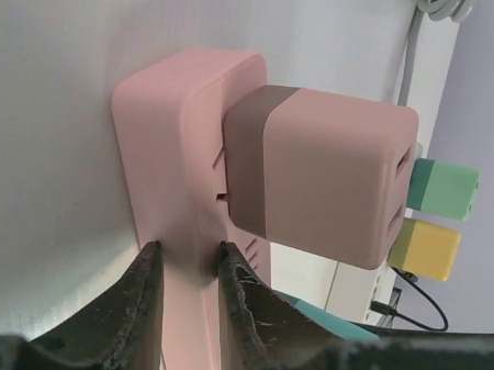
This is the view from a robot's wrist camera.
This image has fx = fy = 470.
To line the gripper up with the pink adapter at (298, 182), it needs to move 3 centimeters to the right.
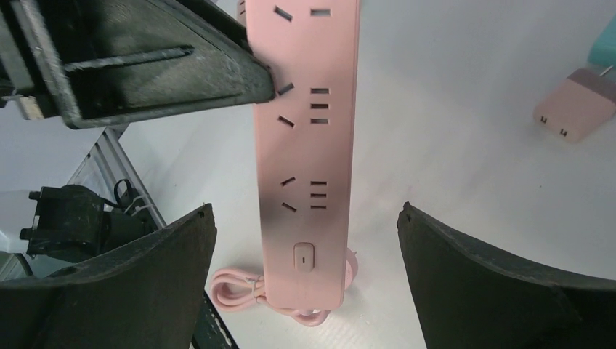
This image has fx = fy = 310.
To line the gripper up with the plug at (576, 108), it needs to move 21 centimeters to the right.
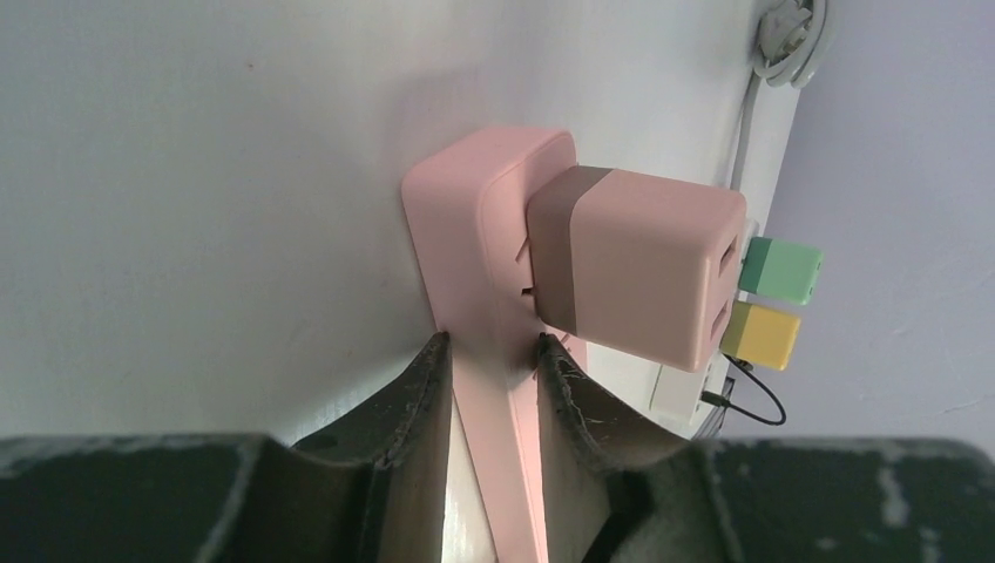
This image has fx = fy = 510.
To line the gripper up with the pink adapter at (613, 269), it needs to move 3 centimeters to the right.
